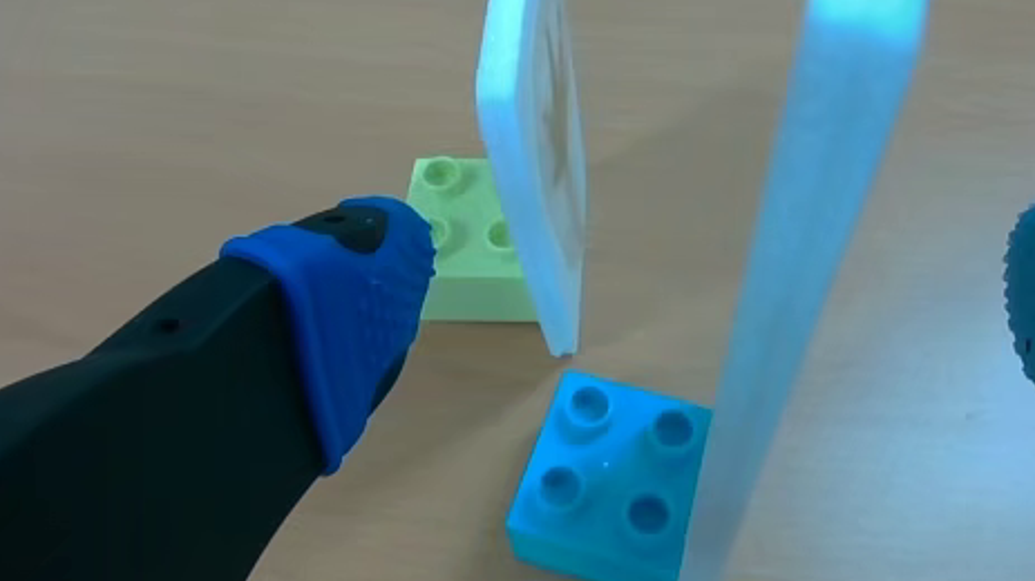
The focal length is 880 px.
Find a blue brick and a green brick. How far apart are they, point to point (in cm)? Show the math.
Blue brick: pixel (591, 481), depth ≈ 15.3 cm
Green brick: pixel (459, 233), depth ≈ 18.4 cm
Offset in the image plane ≈ 5.1 cm
Depth offset = 18.4 − 15.3 = 3.1 cm
Distance = √(offset in the image plane² + depth offset²) = √(5.1² + 3.1²) = 6.0 cm
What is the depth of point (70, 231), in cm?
20.7
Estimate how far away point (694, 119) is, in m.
0.236
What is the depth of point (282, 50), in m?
0.245
